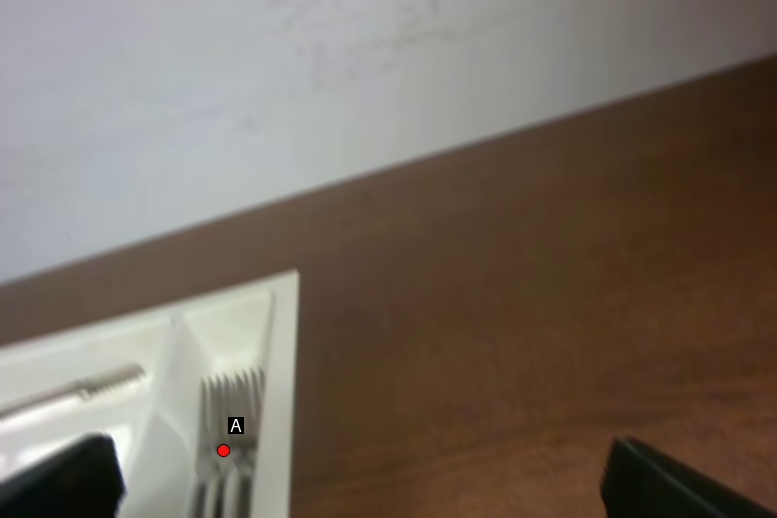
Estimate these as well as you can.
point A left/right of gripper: left
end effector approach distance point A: 17.0 cm
